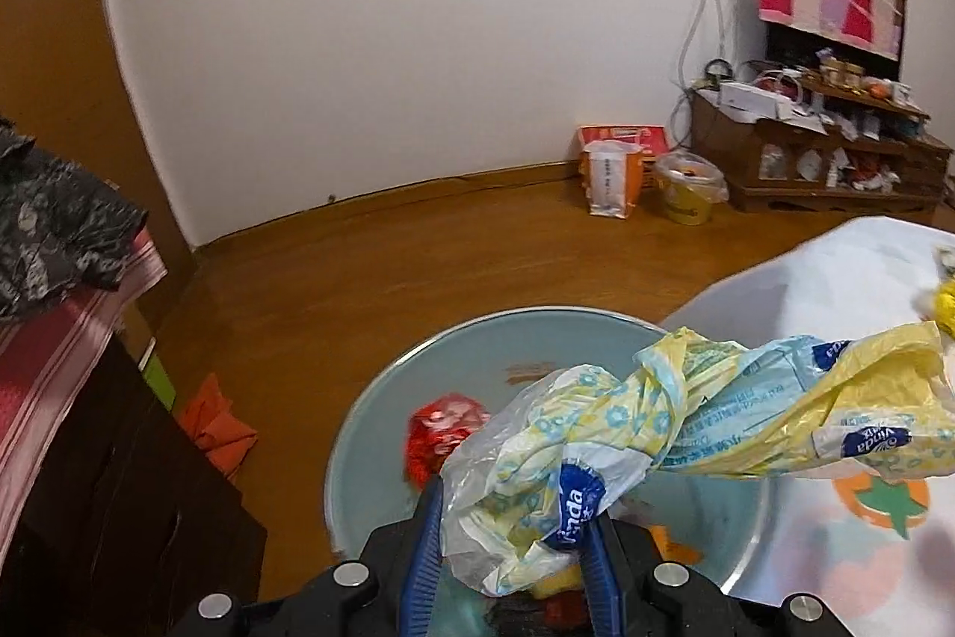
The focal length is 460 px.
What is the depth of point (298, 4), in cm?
118.1
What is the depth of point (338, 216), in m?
1.87
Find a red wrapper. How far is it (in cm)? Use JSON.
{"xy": [452, 418], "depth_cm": 29.1}
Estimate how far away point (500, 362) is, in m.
0.32
